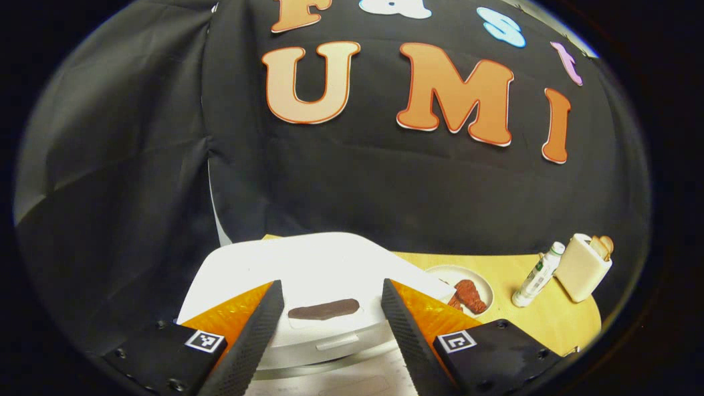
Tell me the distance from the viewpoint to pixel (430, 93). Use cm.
About 51 cm.

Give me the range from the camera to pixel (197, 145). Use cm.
About 63 cm.

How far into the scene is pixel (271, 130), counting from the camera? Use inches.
About 25 in.

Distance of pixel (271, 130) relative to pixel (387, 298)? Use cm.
About 67 cm.

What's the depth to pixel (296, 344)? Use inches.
About 5 in.

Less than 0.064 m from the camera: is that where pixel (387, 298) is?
No.

